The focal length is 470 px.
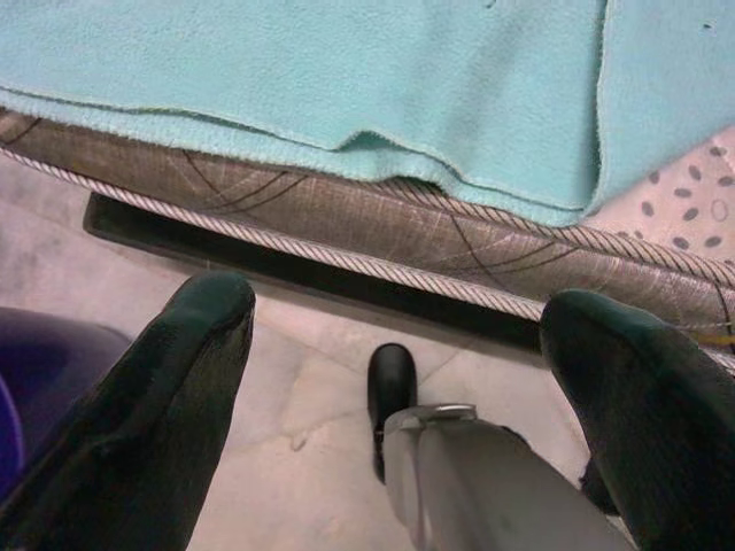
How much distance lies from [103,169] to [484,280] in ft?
0.763

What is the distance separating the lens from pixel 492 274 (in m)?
0.269

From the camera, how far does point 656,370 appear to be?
6.9 centimetres

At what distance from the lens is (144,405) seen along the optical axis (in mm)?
59

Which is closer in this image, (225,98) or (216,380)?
(216,380)

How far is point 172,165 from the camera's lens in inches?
9.84

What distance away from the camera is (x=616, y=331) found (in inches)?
3.15

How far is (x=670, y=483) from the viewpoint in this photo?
0.065 meters

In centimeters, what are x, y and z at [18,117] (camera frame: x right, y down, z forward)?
(-19.0, -8.6, 24.6)

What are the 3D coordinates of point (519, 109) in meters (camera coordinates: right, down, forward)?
(0.074, -0.083, 0.227)

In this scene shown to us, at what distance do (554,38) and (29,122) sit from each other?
0.918 feet

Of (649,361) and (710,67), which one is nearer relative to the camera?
(649,361)

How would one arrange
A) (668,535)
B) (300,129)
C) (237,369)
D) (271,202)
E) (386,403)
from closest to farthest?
(668,535) → (237,369) → (300,129) → (271,202) → (386,403)

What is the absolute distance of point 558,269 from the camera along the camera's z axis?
0.251m

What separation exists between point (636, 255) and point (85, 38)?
0.301 m

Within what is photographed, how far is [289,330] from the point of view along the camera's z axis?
67.1 cm

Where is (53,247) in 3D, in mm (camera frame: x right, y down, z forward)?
(-469, -43, 673)

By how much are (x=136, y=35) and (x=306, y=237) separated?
0.136 metres

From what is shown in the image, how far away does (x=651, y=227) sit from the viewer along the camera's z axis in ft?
0.778

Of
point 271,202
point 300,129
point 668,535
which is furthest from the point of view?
point 271,202

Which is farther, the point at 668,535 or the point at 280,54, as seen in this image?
the point at 280,54

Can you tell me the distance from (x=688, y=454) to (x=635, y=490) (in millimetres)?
14

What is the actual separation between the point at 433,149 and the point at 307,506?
60.6 cm
